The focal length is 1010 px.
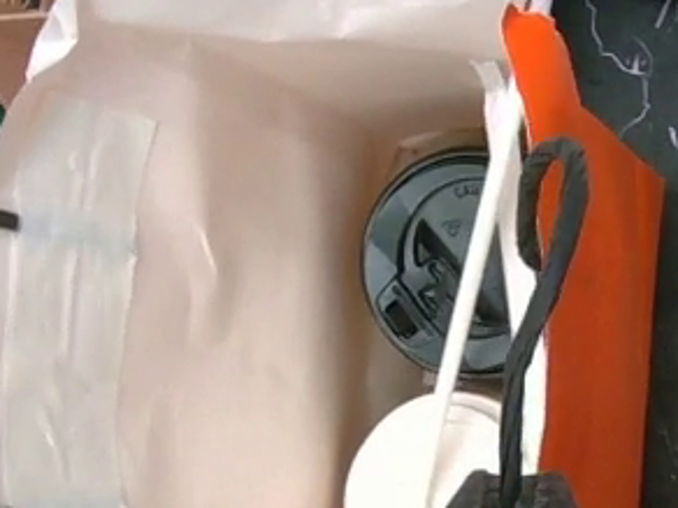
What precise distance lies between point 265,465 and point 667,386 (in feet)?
0.784

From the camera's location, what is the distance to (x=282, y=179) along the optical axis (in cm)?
31.6

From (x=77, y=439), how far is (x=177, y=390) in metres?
0.028

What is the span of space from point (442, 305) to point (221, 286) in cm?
7.5

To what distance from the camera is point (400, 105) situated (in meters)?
0.320

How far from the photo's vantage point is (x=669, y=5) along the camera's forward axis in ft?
1.610

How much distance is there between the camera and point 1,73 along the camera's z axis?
62.2 centimetres

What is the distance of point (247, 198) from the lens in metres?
0.308

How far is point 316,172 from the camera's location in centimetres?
32.7

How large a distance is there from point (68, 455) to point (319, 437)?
74 mm

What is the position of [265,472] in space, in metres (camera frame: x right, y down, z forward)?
(-0.021, 0.065, 0.304)

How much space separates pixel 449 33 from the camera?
0.874ft

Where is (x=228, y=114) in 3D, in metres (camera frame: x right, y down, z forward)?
(-0.028, -0.038, 0.298)

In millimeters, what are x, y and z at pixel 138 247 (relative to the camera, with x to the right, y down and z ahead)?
(-52, -1, 289)

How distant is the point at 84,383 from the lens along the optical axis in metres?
0.283

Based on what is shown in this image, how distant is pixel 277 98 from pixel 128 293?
69mm

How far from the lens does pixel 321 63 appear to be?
28.8 cm

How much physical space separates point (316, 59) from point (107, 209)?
0.222 feet
